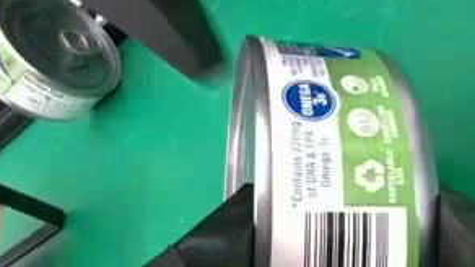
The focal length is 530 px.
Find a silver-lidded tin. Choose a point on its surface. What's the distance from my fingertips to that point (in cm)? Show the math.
Where the fingertips would meet: at (350, 203), depth ≈ 11.0 cm
Silver-lidded tin: at (327, 148), depth ≈ 9.1 cm
Ahead = object depth - fingertip depth = 9.1 - 11.0 = -1.9 cm
Right of the fingertips ≈ -0.6 cm
Down from the fingertips ≈ -1.3 cm
Straight-line distance = √(ahead² + right² + down²) = √((-1.9)² + (-0.6)² + (-1.3)²) = 2.4 cm
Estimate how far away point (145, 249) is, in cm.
23.4
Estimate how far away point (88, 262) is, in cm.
26.1
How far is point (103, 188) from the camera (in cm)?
28.8
